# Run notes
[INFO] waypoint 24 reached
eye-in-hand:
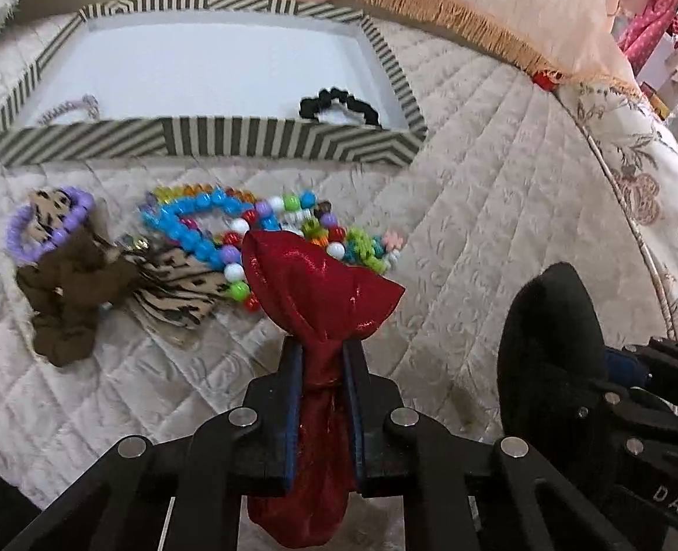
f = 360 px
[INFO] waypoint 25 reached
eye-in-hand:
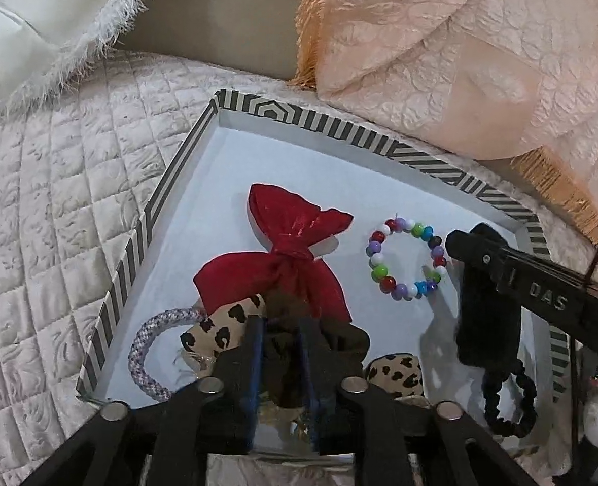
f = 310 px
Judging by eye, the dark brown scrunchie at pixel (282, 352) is 5 inches from the camera.
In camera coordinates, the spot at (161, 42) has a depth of 13 inches.
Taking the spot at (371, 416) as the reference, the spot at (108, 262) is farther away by 4 inches.
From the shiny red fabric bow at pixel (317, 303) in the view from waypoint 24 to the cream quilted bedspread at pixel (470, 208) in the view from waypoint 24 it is 8 inches.
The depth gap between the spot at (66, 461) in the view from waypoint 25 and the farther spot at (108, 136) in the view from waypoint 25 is 7 inches.
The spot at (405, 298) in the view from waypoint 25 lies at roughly 8 inches from the camera.
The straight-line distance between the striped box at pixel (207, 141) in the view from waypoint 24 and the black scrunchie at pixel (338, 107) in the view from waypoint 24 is 5 inches.
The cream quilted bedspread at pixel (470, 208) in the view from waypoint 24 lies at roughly 11 inches from the camera.
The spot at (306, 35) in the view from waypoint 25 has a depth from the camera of 10 inches.
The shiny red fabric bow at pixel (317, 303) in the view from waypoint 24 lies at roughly 5 inches from the camera.
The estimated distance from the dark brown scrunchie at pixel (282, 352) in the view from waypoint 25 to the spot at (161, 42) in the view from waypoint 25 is 16 inches.
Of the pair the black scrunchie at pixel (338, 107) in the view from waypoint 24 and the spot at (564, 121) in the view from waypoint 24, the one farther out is the spot at (564, 121) in the view from waypoint 24.
